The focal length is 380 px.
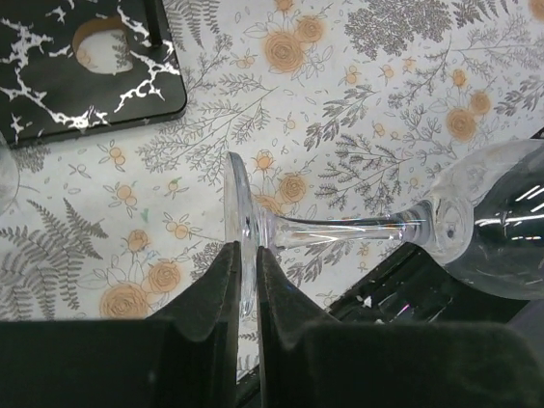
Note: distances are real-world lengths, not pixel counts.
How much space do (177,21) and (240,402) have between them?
1.192 feet

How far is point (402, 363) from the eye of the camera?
0.105ft

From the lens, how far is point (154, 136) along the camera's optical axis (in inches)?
13.47

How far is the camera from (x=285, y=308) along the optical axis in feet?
0.28

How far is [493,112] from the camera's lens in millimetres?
459

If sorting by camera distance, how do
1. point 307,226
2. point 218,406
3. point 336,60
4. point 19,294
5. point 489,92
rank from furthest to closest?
1. point 489,92
2. point 336,60
3. point 19,294
4. point 307,226
5. point 218,406

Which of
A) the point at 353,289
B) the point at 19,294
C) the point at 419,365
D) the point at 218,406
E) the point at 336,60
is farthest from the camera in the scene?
the point at 336,60

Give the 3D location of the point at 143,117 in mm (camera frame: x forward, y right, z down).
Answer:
(323, -111, -75)

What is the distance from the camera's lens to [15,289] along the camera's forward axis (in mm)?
294

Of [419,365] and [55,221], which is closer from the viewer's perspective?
[419,365]

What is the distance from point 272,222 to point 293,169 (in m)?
0.22

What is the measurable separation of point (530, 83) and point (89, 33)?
1.654ft

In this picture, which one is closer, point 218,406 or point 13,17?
point 218,406

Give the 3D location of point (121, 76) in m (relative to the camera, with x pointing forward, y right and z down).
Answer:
(0.321, -0.131, -0.110)

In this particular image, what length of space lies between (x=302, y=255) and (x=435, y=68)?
10.58 inches

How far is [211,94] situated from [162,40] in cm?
6.4

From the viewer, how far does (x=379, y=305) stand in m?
0.39

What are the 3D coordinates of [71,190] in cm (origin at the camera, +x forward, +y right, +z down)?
(31.6, -17.2, -1.2)

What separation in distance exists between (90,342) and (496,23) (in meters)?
0.58

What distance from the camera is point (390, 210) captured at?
402 millimetres

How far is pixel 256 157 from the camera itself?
367mm

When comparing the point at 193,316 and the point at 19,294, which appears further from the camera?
the point at 19,294

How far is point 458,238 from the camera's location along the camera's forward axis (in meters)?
0.17
